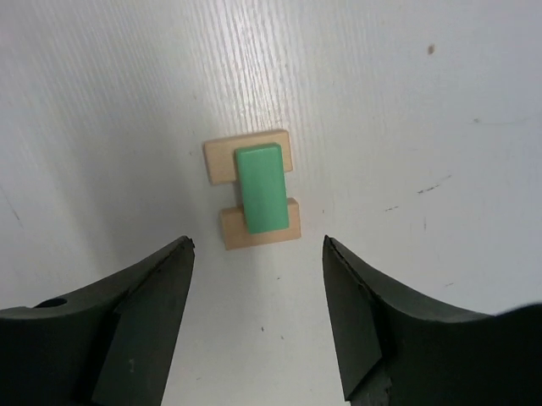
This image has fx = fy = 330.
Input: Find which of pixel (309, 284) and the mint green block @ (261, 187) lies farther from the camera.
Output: Pixel (309, 284).
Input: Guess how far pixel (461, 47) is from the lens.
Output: About 10.0 inches.
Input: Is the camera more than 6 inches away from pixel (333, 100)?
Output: Yes.
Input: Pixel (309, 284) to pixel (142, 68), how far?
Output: About 8.3 inches.
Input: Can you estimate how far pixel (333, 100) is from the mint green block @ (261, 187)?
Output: About 3.5 inches.
